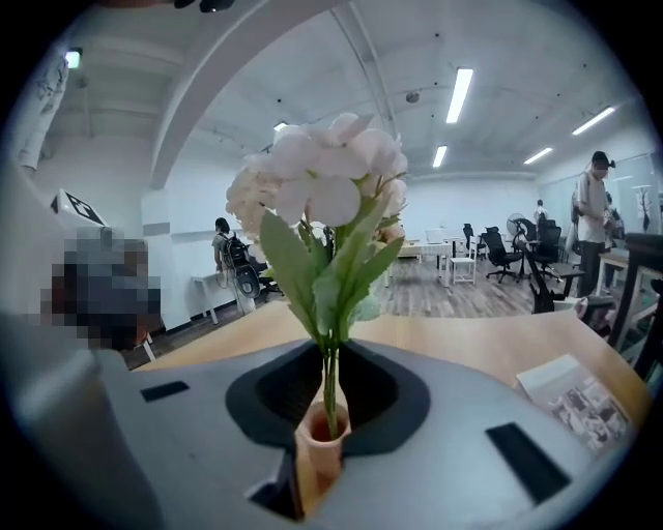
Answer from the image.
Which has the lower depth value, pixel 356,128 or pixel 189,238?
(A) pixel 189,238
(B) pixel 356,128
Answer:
(B)
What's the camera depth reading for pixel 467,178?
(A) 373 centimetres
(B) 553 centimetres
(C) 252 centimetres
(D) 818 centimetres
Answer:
(A)
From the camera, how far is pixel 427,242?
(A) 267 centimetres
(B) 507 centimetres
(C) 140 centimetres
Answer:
(A)
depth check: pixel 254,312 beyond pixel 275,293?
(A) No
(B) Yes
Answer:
(A)
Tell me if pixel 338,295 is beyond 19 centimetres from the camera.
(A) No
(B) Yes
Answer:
(A)
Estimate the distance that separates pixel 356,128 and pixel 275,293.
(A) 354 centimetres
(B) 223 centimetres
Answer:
(A)
